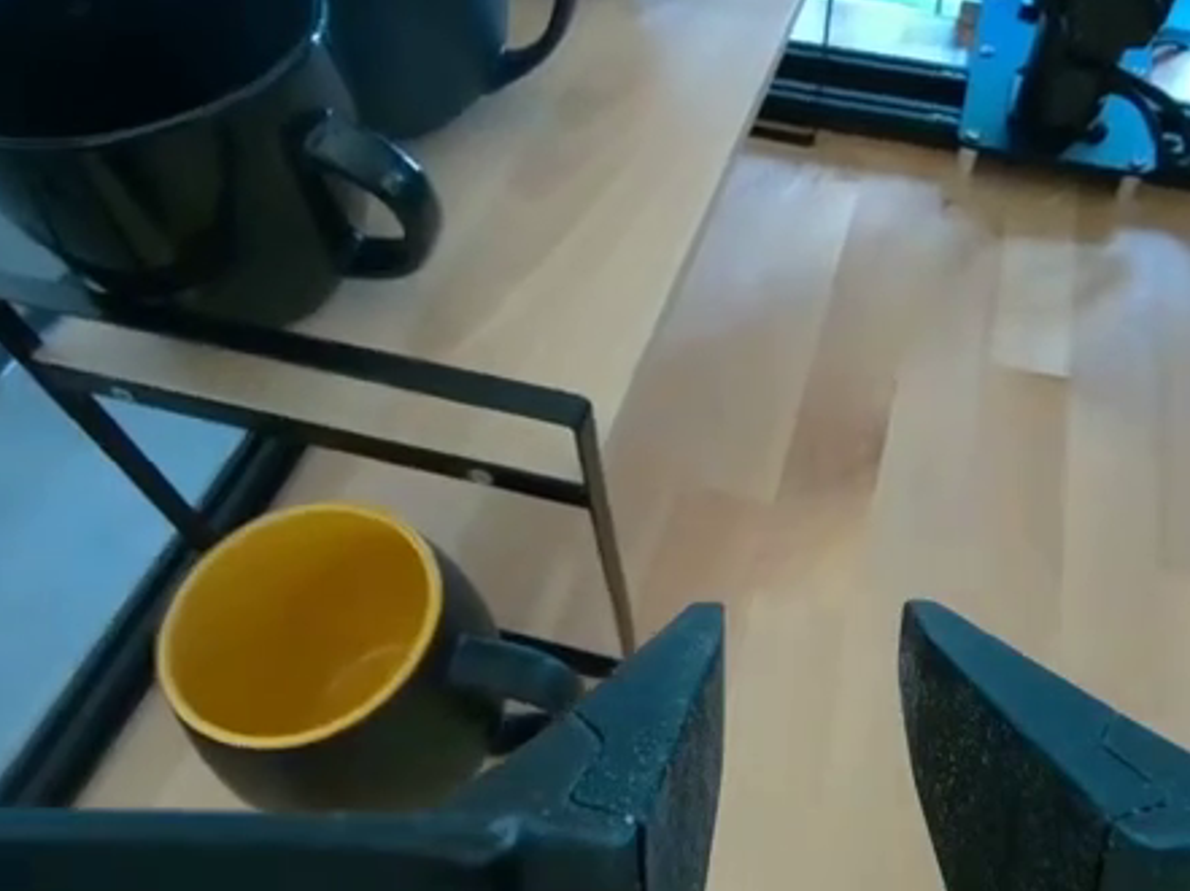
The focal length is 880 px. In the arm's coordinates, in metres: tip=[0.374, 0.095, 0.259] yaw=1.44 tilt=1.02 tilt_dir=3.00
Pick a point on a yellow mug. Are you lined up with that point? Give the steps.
Yellow mug: pixel (303, 649)
Spot straight below the gripper: below the picture
Error right in the picture ≈ -0.164 m
Error up in the picture ≈ 0.098 m
Picture right, in the arm's axes = (cos(yaw), sin(yaw)) = (cos(1.44), sin(1.44)) = (0.130, 0.991)
Picture up, in the arm's axes = (-sin(yaw), cos(yaw)) = (-0.991, 0.130)
Move = error right × picture right + error up × picture up = -0.164 × (0.130, 0.991) + 0.098 × (-0.991, 0.130) = (-0.118, -0.150) m
Goal = tip + move = (0.374, 0.095) + (-0.118, -0.150) = (0.256, -0.055) m
Length of the move = √((-0.118)² + (-0.150)²) = 0.191 m
Lined up (within 0.02 m)? 0.191 ≥ 0.02, so no
